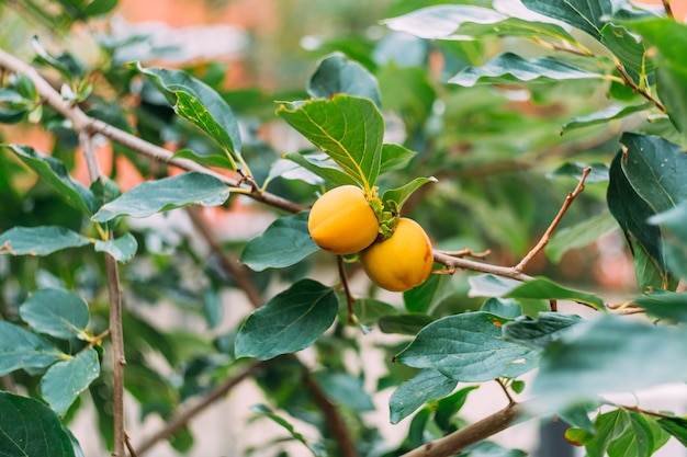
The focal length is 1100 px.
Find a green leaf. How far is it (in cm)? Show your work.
Location: (519, 71)
Opposite edges: (449, 79), (599, 73)
Size in pixels = sqrt((599 - 449)**2 + (79 - 73)**2) = 150 px
Real size ~ 10.7 cm
Depth = focal length * real size / size in pixels = 1100 * 10.7 / 150 = 78.5 cm
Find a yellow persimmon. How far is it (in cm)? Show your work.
Location: (400, 258)
Opposite edges: (373, 281), (427, 236)
Size in pixels = sqrt((427 - 373)**2 + (281 - 236)**2) = 70 px
Real size ~ 4.4 cm
Depth = focal length * real size / size in pixels = 1100 * 4.4 / 70 = 69.1 cm
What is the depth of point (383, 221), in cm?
69.9
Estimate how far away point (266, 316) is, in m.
0.777
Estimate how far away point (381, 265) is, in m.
0.693
